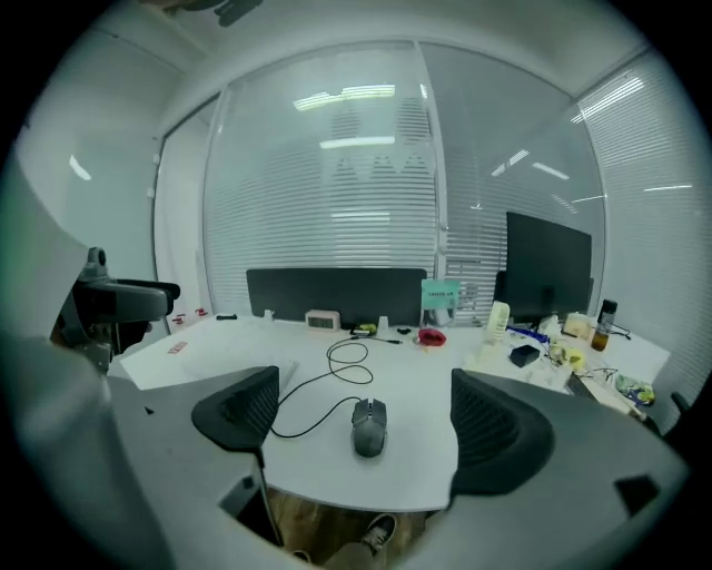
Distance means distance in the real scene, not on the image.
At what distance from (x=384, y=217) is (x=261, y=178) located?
663 millimetres

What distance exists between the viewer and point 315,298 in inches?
28.53

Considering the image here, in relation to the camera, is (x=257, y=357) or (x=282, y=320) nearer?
(x=257, y=357)

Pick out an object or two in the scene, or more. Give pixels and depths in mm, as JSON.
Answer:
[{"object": "mouse", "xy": [368, 425], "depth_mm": 239}]

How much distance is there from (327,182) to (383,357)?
2.480ft

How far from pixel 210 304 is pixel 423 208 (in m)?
1.321

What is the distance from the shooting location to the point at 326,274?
27.45 inches

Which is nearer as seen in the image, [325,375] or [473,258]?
[325,375]

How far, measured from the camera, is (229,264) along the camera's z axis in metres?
0.823

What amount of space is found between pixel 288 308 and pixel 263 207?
52.8 cm

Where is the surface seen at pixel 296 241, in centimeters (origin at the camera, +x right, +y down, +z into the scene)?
(-29.0, -20.8, 75.5)

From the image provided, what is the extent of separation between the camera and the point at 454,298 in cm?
65.2

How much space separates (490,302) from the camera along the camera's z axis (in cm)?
67.7

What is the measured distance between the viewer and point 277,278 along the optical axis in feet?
2.403

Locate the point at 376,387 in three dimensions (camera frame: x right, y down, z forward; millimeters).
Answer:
(47, 258, 383)

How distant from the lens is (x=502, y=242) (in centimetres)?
63.3

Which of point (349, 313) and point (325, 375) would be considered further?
point (349, 313)

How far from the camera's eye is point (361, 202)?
2.264 feet
